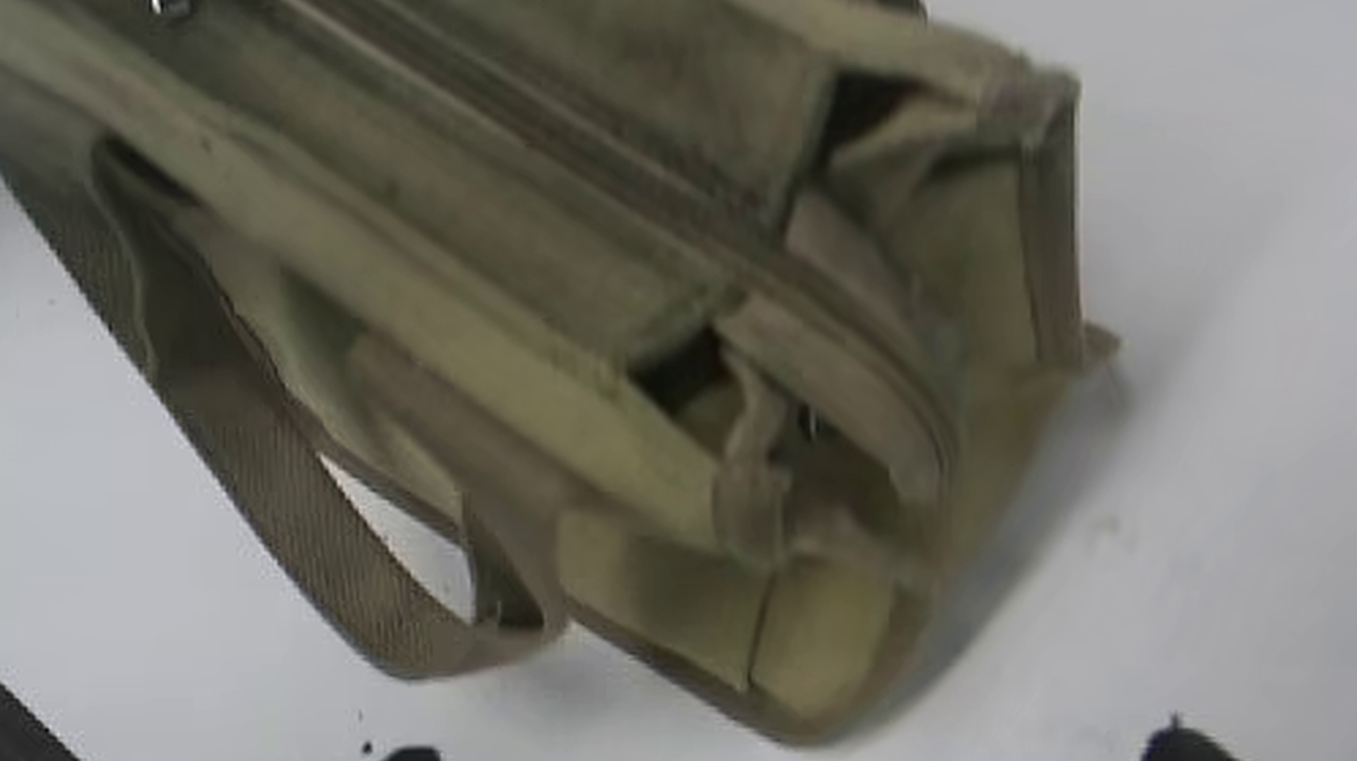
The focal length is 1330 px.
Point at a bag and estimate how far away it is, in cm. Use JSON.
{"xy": [615, 243], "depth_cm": 26.2}
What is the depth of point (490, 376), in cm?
26.4
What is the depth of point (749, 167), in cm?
26.3
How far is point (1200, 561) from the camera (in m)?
0.402
